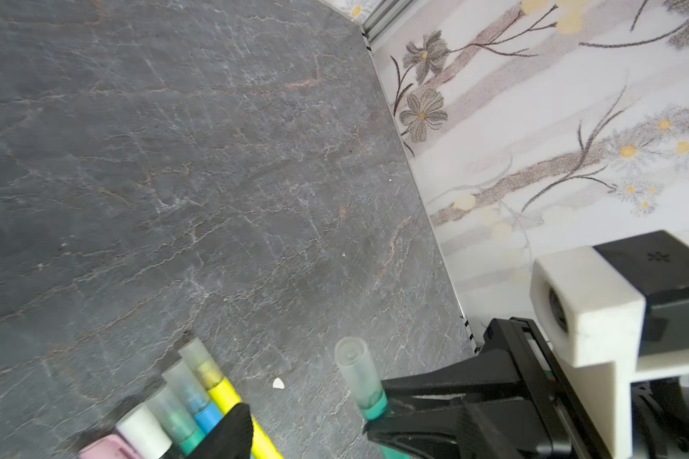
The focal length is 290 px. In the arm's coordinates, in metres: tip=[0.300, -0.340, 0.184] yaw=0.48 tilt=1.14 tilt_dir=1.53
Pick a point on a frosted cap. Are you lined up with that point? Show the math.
Frosted cap: pixel (172, 414)
Spot straight below the gripper: (175, 409)
Offset right in the picture ≈ -0.002 m
Offset up in the picture ≈ -0.004 m
Picture right, in the arm's axes = (cos(yaw), sin(yaw)) = (cos(0.48), sin(0.48)) = (0.887, 0.462)
Picture up, in the arm's axes = (-sin(yaw), cos(yaw)) = (-0.462, 0.887)
Move = offset right × picture right + offset up × picture up = -0.002 × (0.887, 0.462) + (-0.004) × (-0.462, 0.887) = (0.000, -0.004) m
New position = tip + move = (0.300, -0.340) + (0.000, -0.004) = (0.300, -0.344) m
Length of the move = √(0.000² + (-0.004)²) = 0.004 m
Lined up (within 0.02 m)? 0.004 < 0.02, so yes
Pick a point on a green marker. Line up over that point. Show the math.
Green marker: pixel (354, 359)
Spot straight below the gripper: (175, 409)
Offset right in the picture ≈ 0.019 m
Offset up in the picture ≈ 0.019 m
Picture right, in the arm's axes = (cos(yaw), sin(yaw)) = (cos(0.48), sin(0.48)) = (0.887, 0.462)
Picture up, in the arm's axes = (-sin(yaw), cos(yaw)) = (-0.462, 0.887)
Move = offset right × picture right + offset up × picture up = 0.019 × (0.887, 0.462) + 0.019 × (-0.462, 0.887) = (0.008, 0.026) m
New position = tip + move = (0.300, -0.340) + (0.008, 0.026) = (0.308, -0.314) m
Length of the move = √(0.008² + 0.026²) = 0.027 m
Lined up before moving (within 0.02 m)? 0.027 ≥ 0.02, so no
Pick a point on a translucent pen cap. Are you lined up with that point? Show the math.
Translucent pen cap: pixel (195, 354)
Spot straight below the gripper: (175, 409)
Offset right in the picture ≈ 0.005 m
Offset up in the picture ≈ 0.033 m
Picture right, in the arm's axes = (cos(yaw), sin(yaw)) = (cos(0.48), sin(0.48)) = (0.887, 0.462)
Picture up, in the arm's axes = (-sin(yaw), cos(yaw)) = (-0.462, 0.887)
Move = offset right × picture right + offset up × picture up = 0.005 × (0.887, 0.462) + 0.033 × (-0.462, 0.887) = (-0.011, 0.032) m
New position = tip + move = (0.300, -0.340) + (-0.011, 0.032) = (0.289, -0.308) m
Length of the move = √((-0.011)² + 0.032²) = 0.034 m
Lined up (within 0.02 m)? 0.034 ≥ 0.02, so no
